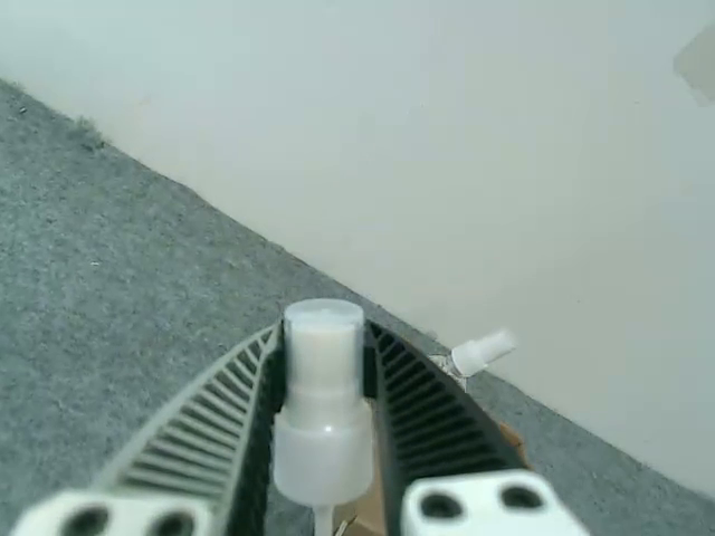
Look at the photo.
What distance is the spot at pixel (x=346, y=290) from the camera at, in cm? That's 55.9 cm.
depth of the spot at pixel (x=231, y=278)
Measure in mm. 465 mm, roughly.
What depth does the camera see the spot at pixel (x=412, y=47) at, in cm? 41.7 cm from the camera.
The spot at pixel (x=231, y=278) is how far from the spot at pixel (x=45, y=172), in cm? 17.7 cm
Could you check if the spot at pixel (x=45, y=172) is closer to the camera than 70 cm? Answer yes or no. yes
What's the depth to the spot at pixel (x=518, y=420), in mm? Its depth is about 574 mm.
